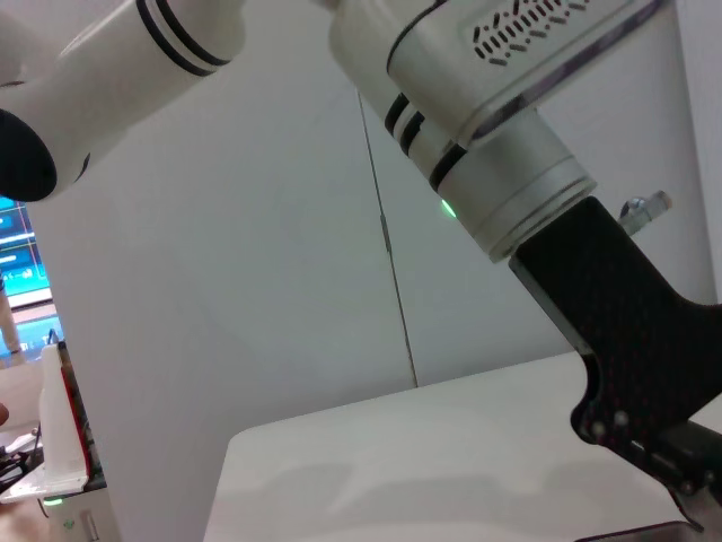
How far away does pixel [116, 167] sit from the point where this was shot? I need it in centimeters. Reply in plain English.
It's about 74.8 centimetres away.
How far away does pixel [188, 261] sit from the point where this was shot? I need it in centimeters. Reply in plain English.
It's about 77.0 centimetres away.
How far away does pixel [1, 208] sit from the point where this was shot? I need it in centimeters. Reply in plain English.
It's about 410.7 centimetres away.
